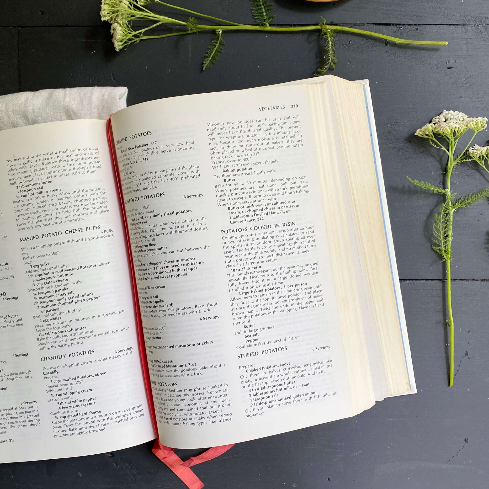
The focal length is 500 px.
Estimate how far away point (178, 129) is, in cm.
32.1
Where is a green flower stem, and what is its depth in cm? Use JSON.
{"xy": [311, 29], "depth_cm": 36.5}
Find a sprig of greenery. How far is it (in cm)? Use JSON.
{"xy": [327, 50], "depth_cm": 36.4}
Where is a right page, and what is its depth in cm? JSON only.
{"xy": [243, 266], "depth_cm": 32.7}
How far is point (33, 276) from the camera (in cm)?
33.5
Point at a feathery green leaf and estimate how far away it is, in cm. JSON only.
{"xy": [442, 233], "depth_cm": 36.8}
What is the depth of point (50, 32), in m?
0.366
